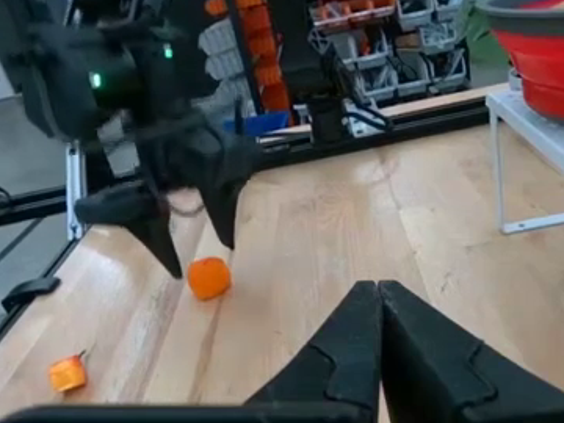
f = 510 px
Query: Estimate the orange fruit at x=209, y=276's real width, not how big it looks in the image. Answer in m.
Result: 0.04 meters.
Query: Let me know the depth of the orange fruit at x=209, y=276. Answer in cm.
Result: 49 centimeters.
